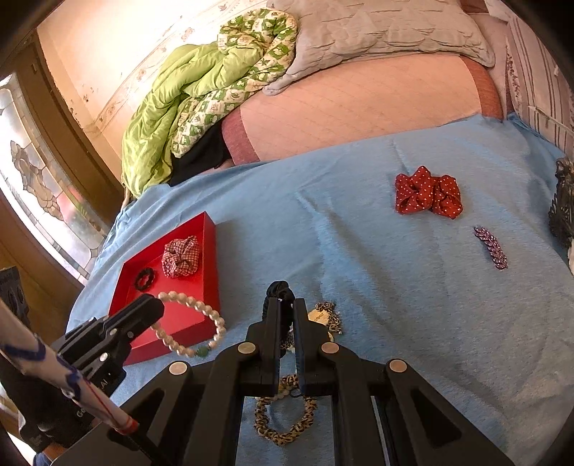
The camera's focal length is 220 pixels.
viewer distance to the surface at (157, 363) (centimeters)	23.3
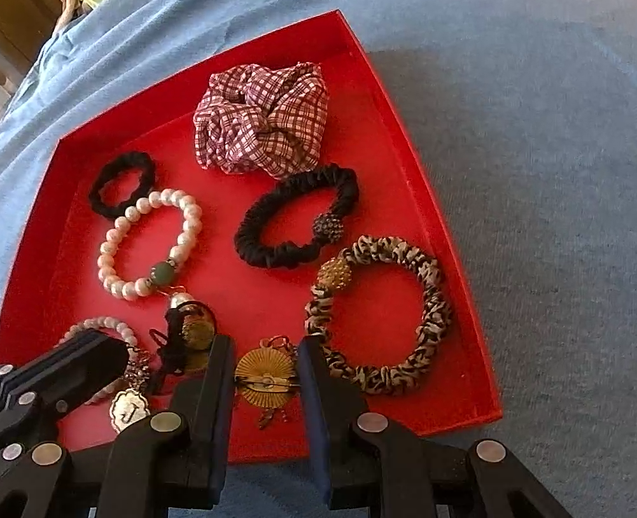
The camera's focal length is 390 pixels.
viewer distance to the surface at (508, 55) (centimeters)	19.7
